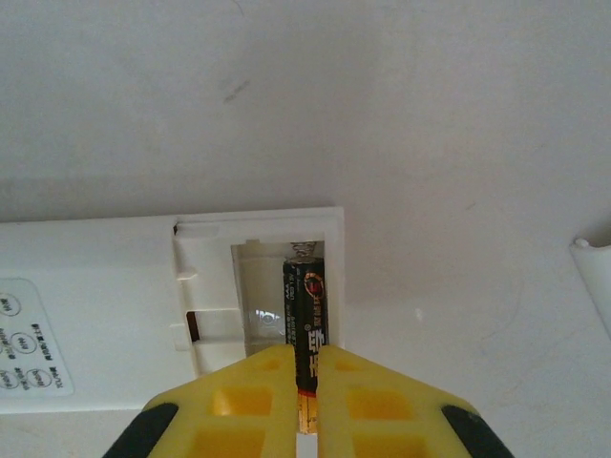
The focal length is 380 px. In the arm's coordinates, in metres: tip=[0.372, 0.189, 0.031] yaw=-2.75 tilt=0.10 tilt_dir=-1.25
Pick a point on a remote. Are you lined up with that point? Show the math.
Remote: at (95, 277)
Going straight down, the gripper lands at: (308, 326)
Error right in the picture ≈ -0.048 m
Error up in the picture ≈ 0.024 m
Picture right, in the arm's axes = (cos(yaw), sin(yaw)) = (cos(-2.75), sin(-2.75)) = (-0.924, -0.382)
Picture up, in the arm's axes = (-sin(yaw), cos(yaw)) = (0.382, -0.924)
Move = error right · picture right + error up · picture up = -0.048 · (-0.924, -0.382) + 0.024 · (0.382, -0.924) = (0.054, -0.004) m
Goal = tip + move = (0.372, 0.189) + (0.054, -0.004) = (0.426, 0.185) m
Distance to move = √(0.054² + (-0.004)²) = 0.054 m
Lined up (within 0.02 m)? 0.054 ≥ 0.02, so no
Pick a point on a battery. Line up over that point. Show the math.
Battery: at (305, 304)
Going straight down, the gripper lands at: (308, 326)
Error right in the picture ≈ -0.002 m
Error up in the picture ≈ 0.015 m
Picture right, in the arm's axes = (cos(yaw), sin(yaw)) = (cos(-2.75), sin(-2.75)) = (-0.924, -0.382)
Picture up, in the arm's axes = (-sin(yaw), cos(yaw)) = (0.382, -0.924)
Move = error right · picture right + error up · picture up = -0.002 · (-0.924, -0.382) + 0.015 · (0.382, -0.924) = (0.008, -0.013) m
Goal = tip + move = (0.372, 0.189) + (0.008, -0.013) = (0.380, 0.176) m
Distance to move = √(0.008² + (-0.013)²) = 0.015 m
Lined up already (within 0.02 m)? 0.015 < 0.02, so yes
